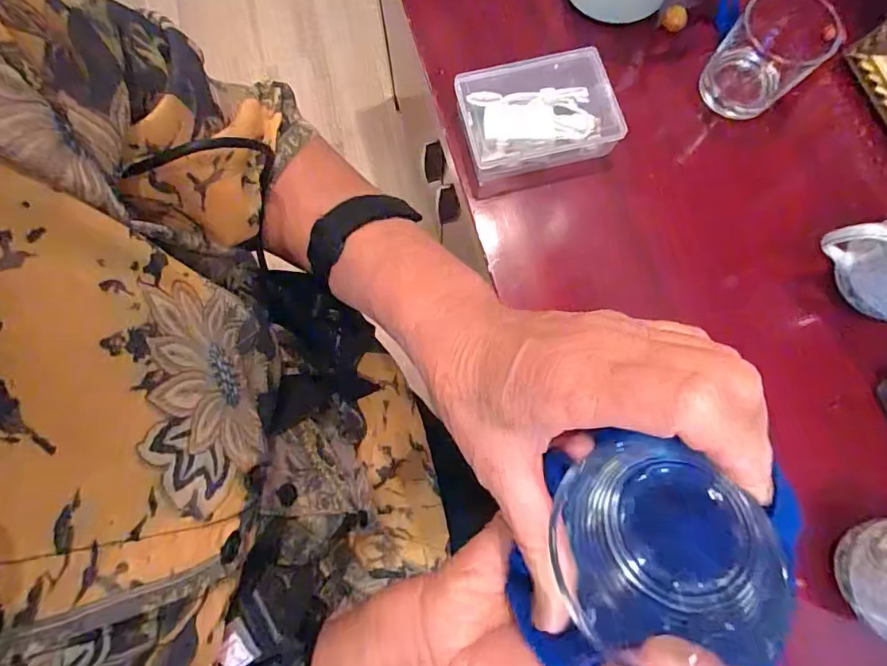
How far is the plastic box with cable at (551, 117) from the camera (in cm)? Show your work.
Opposite edges: (464, 134), (615, 96)
Real size ≈ 13.9 cm
Size in the image = √((615 - 464)² + (134 - 96)²) = 156 px
Focal length ≈ 510 px
Distance = focal length × real size / size in the image = 510 × 13.9 / 156 = 45.4 cm
